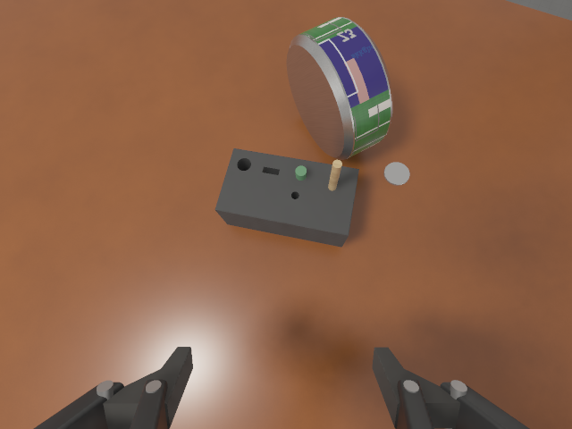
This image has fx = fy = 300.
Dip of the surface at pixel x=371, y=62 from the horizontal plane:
24 degrees
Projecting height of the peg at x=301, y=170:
0.007 m
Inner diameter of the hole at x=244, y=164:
0.010 m
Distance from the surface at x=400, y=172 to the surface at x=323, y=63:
0.106 m
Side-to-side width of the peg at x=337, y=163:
0.005 m
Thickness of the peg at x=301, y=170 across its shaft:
0.007 m
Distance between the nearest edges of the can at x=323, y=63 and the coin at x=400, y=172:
0.023 m
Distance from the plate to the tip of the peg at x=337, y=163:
0.031 m
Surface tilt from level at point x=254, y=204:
0 degrees
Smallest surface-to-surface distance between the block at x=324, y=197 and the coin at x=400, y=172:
0.027 m
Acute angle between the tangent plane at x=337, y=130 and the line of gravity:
0 degrees
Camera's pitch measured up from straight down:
19 degrees
